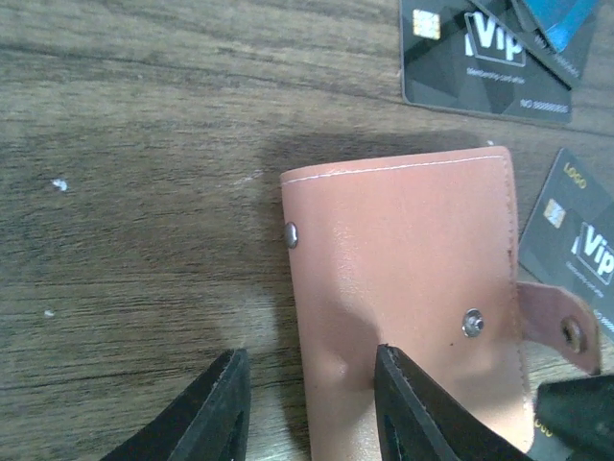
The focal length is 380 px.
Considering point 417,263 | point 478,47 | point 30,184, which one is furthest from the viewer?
point 478,47

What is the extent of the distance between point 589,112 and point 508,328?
0.108 metres

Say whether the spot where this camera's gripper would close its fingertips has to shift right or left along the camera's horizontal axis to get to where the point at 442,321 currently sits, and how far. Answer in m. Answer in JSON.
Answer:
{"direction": "right", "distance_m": 0.037}

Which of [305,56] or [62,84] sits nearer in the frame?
[62,84]

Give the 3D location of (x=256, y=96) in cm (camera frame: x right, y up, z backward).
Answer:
(-1.5, 3.8, -10.3)

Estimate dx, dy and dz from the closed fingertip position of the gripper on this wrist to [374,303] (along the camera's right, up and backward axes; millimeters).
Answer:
(16, 17, -3)

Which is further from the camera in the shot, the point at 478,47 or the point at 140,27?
the point at 478,47

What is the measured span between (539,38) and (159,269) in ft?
0.529

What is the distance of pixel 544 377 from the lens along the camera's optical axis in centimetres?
15.1

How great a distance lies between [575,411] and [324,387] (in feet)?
0.232

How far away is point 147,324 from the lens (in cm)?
9.3

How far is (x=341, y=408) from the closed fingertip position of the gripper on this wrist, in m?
0.012

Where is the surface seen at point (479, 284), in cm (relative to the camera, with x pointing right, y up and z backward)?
(5.1, -1.6, -11.4)

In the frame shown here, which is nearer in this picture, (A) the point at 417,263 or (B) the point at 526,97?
(A) the point at 417,263

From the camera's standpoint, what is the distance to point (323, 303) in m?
0.094

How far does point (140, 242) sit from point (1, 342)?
35 millimetres

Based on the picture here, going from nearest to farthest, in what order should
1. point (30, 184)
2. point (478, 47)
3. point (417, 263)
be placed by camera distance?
point (30, 184), point (417, 263), point (478, 47)

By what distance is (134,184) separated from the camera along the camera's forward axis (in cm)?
9.2

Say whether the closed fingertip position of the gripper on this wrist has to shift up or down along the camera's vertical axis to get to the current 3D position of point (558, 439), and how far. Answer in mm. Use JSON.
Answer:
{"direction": "down", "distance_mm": 26}

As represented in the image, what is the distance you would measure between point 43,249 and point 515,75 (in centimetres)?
16.3

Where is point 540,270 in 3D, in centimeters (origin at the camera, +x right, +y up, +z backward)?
(9.2, -1.5, -14.9)

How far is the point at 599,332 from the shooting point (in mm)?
105

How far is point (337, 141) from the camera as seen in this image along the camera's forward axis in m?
0.113

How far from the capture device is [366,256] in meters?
0.097

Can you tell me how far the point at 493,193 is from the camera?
11.6cm

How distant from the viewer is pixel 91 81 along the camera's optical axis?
88mm

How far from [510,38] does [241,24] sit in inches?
4.08
